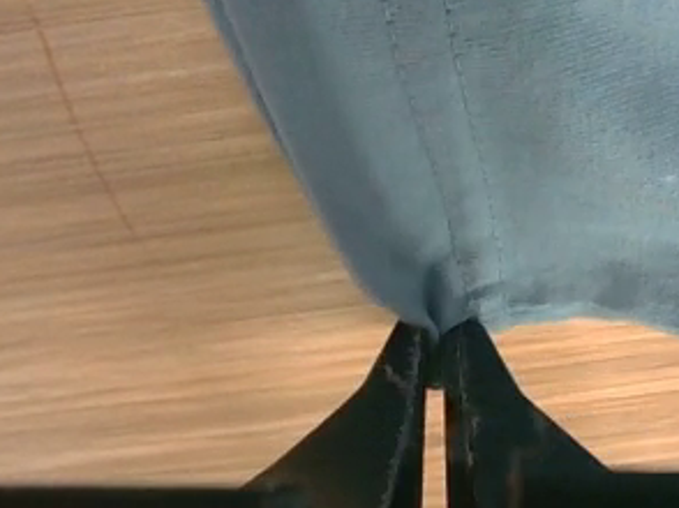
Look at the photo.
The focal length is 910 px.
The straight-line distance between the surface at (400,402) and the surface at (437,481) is 2.2 cm.
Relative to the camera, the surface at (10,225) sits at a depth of 13.3 cm.
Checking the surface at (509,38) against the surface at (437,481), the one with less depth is the surface at (437,481).
